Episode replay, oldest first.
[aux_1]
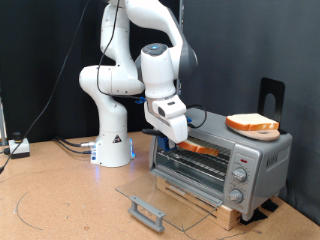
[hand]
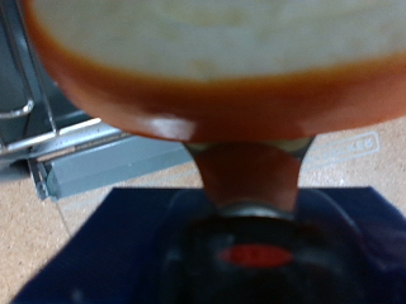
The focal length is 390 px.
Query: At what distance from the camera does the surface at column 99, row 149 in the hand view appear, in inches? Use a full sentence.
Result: Measured from the camera, the surface at column 99, row 149 in the hand view is 7.8 inches away.
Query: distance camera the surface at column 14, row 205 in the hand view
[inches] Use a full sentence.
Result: The surface at column 14, row 205 in the hand view sits 11.0 inches from the camera.
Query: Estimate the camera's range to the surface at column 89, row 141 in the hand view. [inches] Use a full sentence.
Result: The z-distance from the camera to the surface at column 89, row 141 in the hand view is 7.5 inches.
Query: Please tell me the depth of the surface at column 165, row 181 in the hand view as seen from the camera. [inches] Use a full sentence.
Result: From the lens, the surface at column 165, row 181 in the hand view is about 10.5 inches away.
